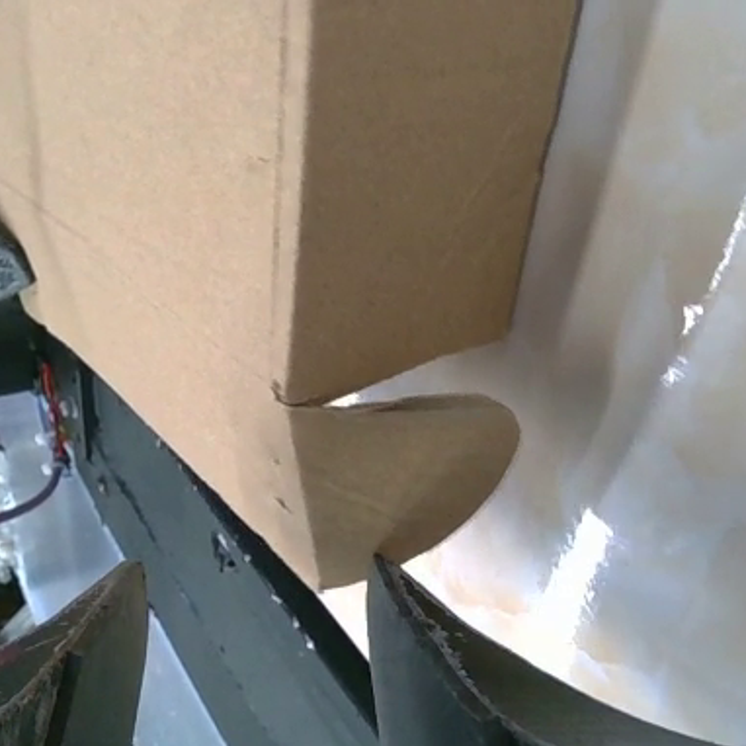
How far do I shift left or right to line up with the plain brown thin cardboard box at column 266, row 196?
Right 2 mm
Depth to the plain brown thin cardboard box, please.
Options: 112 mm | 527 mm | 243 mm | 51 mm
112 mm
